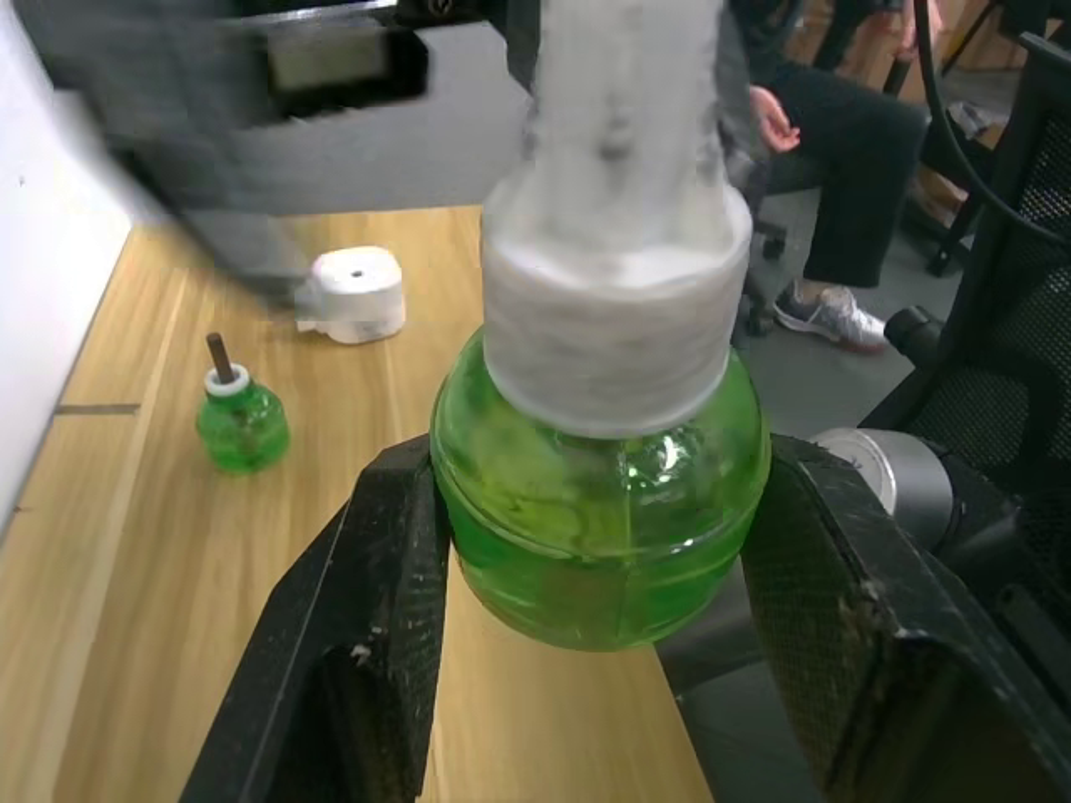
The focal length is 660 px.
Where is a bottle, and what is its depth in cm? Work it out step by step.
Location: (243, 430)
Edge pixels: (201, 438), (256, 385)
Span in pixels = √((256 − 201)² + (438 − 385)²) = 76 px
Physical span ≈ 3.7 cm
Depth = focal length × physical span / span in pixels = 660 × 3.7 / 76 = 32.1 cm
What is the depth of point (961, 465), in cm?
33.8
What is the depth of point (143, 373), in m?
0.40
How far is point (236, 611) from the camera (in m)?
0.29
